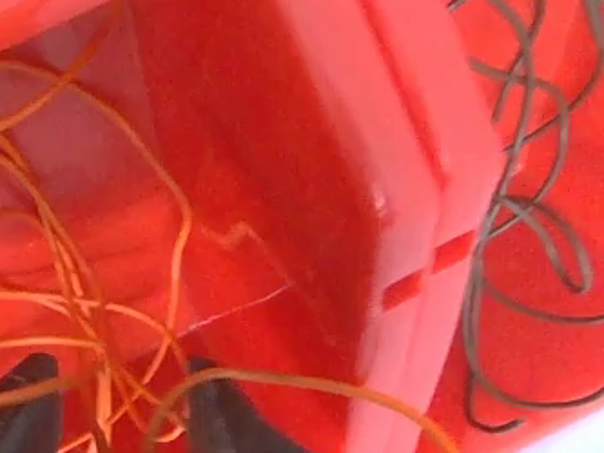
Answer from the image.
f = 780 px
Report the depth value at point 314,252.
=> 0.119m
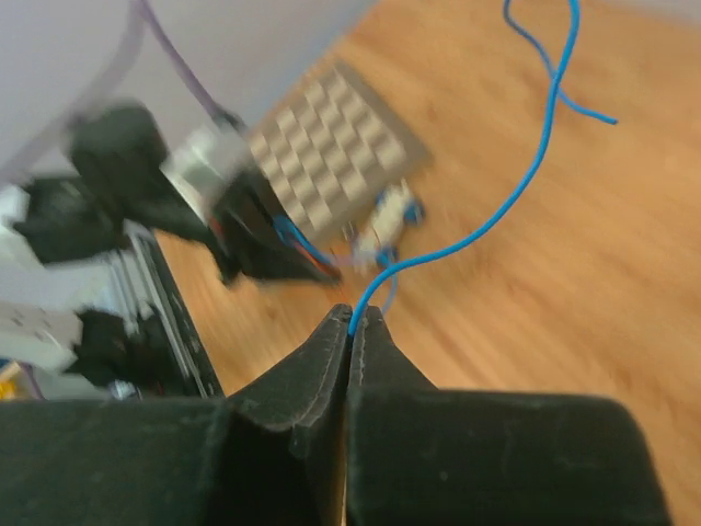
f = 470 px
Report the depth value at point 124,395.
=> 0.658m
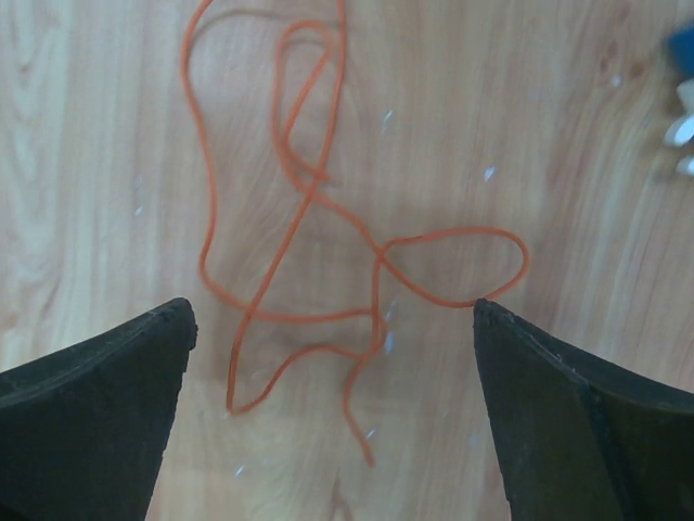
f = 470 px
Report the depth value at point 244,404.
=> 0.177m
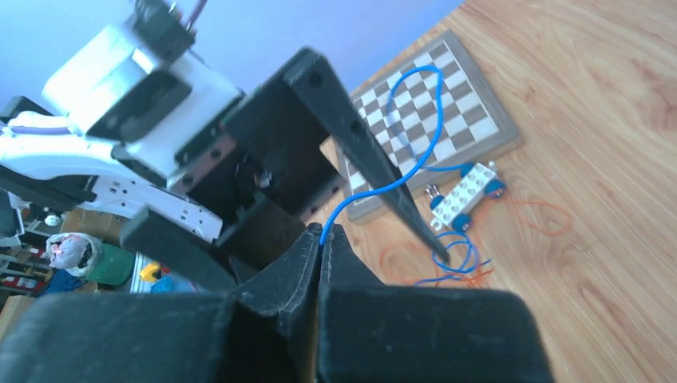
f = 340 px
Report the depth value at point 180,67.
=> 0.155m
